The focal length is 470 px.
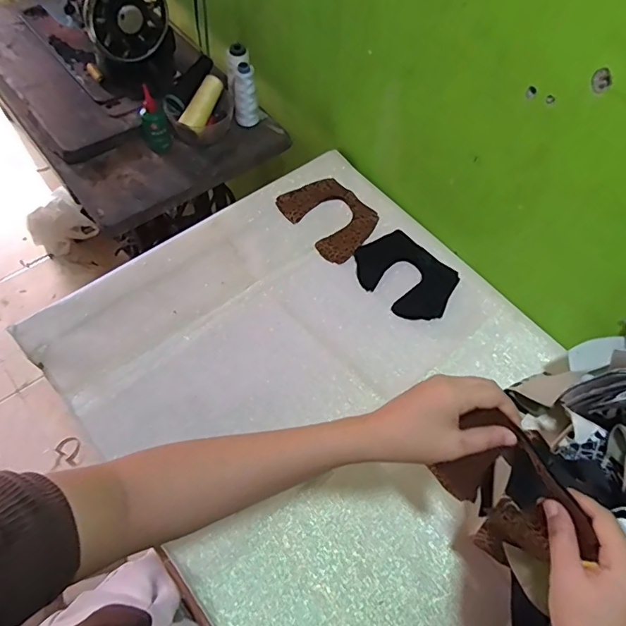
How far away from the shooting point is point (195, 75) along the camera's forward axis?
855 mm

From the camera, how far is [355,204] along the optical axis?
0.811 meters

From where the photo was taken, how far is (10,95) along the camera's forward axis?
87.6cm

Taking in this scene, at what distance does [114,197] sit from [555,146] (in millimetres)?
675

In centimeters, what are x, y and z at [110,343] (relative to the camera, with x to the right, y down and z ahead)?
(-28.8, 4.4, 67.2)

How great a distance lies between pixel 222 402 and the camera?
0.660 m

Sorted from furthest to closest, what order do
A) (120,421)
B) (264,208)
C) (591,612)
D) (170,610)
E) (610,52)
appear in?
(264,208) > (120,421) > (170,610) > (610,52) > (591,612)

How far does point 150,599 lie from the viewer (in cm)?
51.9

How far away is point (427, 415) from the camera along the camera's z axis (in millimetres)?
362

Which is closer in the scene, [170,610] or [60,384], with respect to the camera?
[170,610]

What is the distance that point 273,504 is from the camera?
57.4 cm

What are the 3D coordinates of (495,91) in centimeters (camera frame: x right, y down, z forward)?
(22.3, -27.0, 57.5)

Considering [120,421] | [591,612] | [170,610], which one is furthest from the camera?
[120,421]

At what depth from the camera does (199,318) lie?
0.702 metres

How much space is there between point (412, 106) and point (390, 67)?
6.5cm

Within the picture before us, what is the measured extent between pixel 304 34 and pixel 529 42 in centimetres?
43.7

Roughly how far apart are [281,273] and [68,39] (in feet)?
2.392

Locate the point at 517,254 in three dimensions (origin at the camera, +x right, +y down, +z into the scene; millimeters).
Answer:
(294, -85, 680)

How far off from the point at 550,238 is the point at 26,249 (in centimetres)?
158.5

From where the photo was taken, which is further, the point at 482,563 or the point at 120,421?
the point at 120,421

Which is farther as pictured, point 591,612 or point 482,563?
point 482,563

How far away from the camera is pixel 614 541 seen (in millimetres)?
321

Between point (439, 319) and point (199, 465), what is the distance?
0.466 metres
